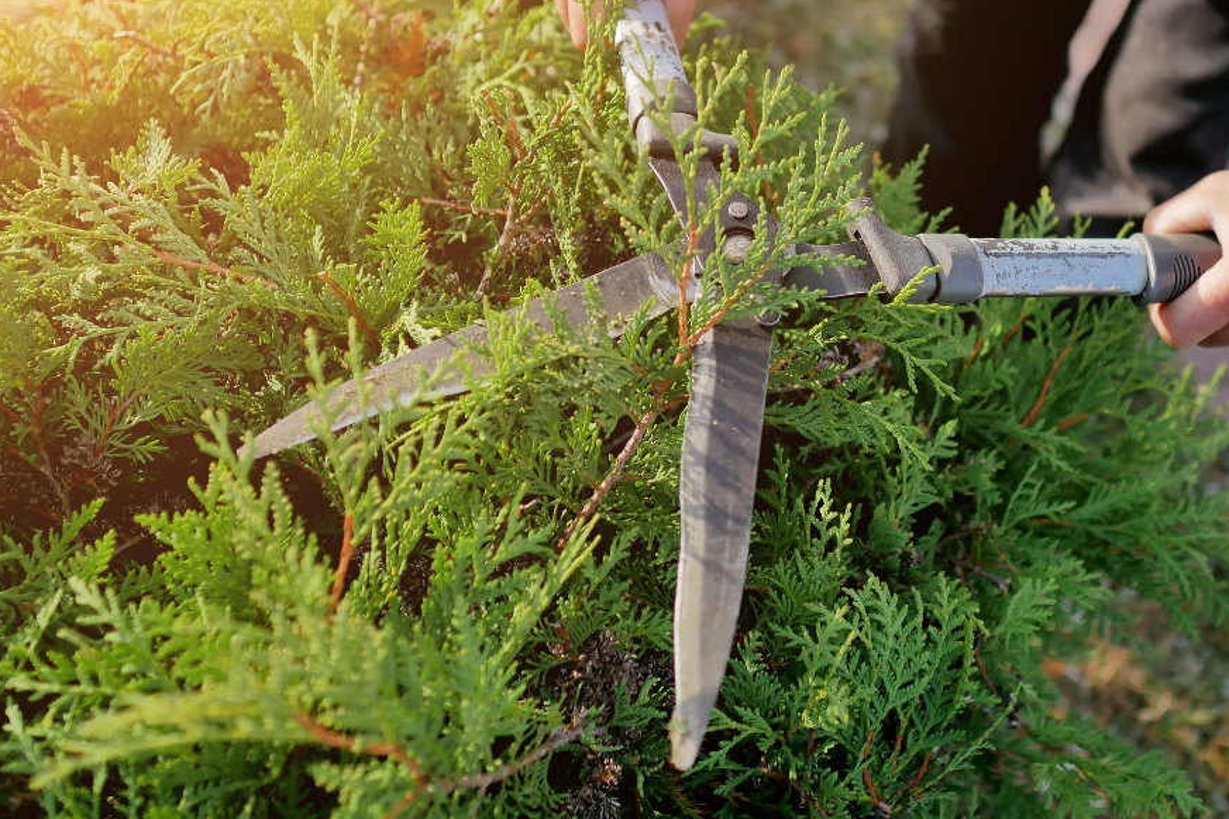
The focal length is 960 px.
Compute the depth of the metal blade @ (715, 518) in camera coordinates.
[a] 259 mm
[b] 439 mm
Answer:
b
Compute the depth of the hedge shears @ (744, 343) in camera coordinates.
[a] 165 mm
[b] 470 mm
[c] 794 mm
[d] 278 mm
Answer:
b
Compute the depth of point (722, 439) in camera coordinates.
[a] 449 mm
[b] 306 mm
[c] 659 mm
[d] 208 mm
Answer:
a
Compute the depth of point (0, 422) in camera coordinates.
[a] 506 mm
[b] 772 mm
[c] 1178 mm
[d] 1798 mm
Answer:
a
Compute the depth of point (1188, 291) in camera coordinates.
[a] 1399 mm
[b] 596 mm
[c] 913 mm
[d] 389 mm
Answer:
b
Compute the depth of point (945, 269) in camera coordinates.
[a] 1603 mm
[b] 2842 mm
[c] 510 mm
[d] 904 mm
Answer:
c
